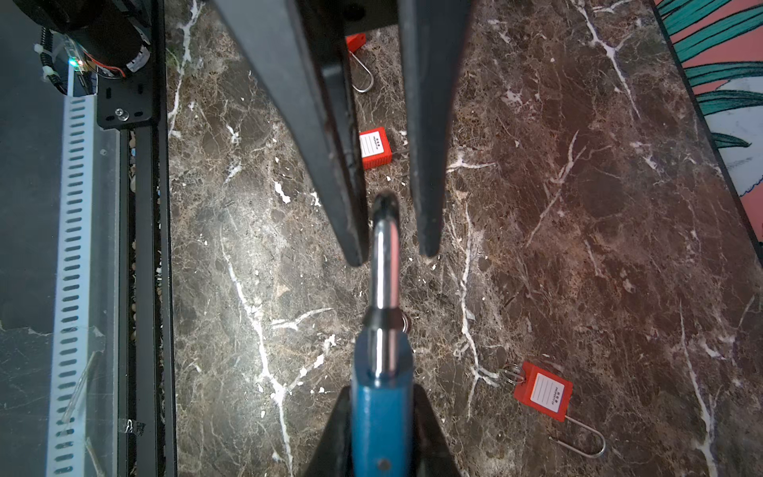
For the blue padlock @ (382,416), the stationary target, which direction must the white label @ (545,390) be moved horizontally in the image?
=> Left.
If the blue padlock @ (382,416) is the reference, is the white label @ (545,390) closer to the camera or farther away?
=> Farther.
